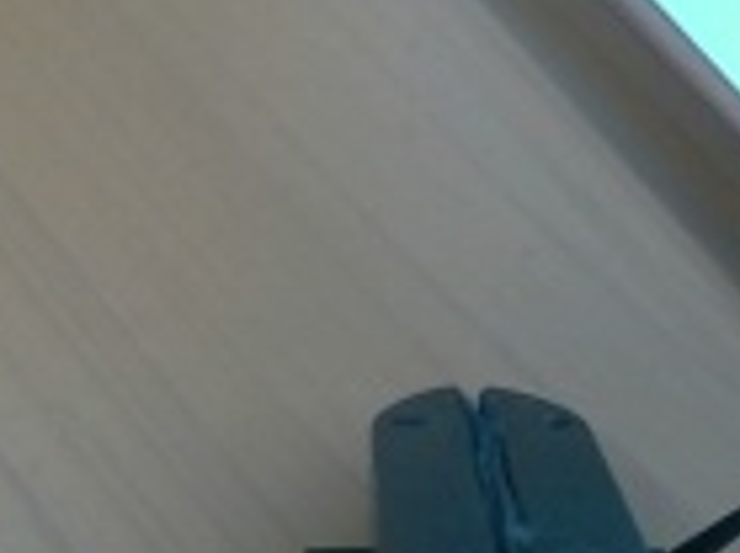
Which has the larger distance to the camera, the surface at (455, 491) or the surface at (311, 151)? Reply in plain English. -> The surface at (311, 151) is deeper.
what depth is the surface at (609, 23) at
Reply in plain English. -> 0.132 m.
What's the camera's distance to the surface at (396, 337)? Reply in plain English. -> It's 0.125 m away.
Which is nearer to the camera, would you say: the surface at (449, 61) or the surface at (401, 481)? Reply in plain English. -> The surface at (401, 481) is nearer the lens.
